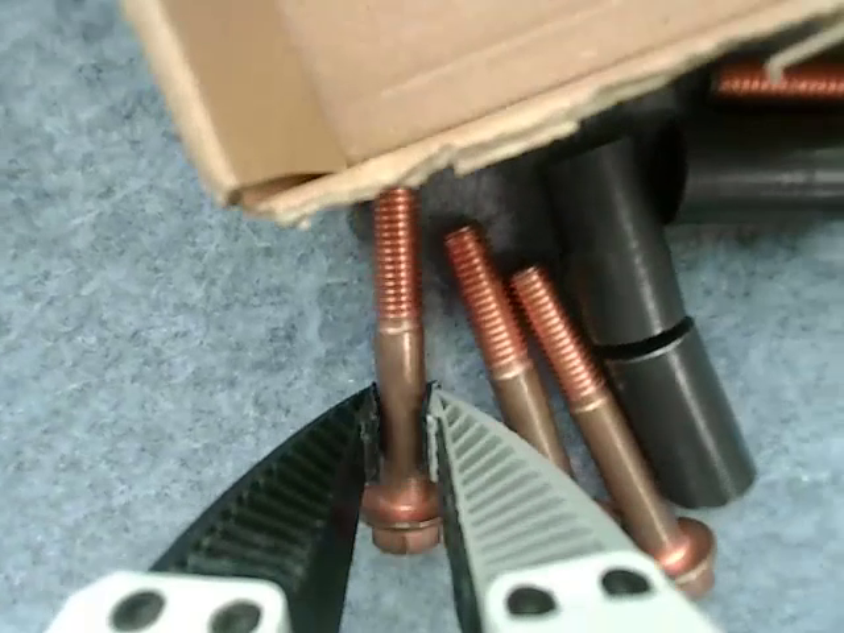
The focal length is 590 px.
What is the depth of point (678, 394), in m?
0.115
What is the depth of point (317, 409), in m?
0.133
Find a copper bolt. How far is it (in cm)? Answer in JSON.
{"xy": [681, 546], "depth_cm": 12.4}
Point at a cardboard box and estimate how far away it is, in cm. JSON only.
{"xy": [309, 104], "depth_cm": 10.8}
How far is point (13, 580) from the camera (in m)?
0.149
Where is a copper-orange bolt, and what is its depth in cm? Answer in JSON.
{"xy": [743, 79], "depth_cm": 11.0}
